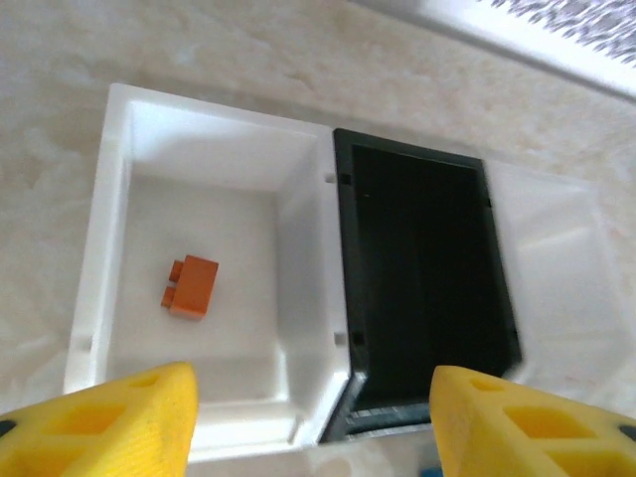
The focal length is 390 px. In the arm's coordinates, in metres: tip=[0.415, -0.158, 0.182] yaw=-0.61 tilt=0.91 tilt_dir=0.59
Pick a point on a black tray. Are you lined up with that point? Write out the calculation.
Black tray: at (422, 278)
Spot straight below the gripper: (197, 389)
Offset right in the picture ≈ 0.166 m
Offset up in the picture ≈ 0.085 m
Picture right, in the arm's axes = (cos(yaw), sin(yaw)) = (cos(-0.61), sin(-0.61)) = (0.820, -0.573)
Picture up, in the arm's axes = (-sin(yaw), cos(yaw)) = (0.573, 0.820)
Move = offset right × picture right + offset up × picture up = 0.166 × (0.820, -0.573) + 0.085 × (0.573, 0.820) = (0.185, -0.025) m
New position = tip + move = (0.415, -0.158) + (0.185, -0.025) = (0.600, -0.183) m
Distance to move = √(0.185² + (-0.025)²) = 0.187 m
Lined up (within 0.02 m)? 0.187 ≥ 0.02, so no
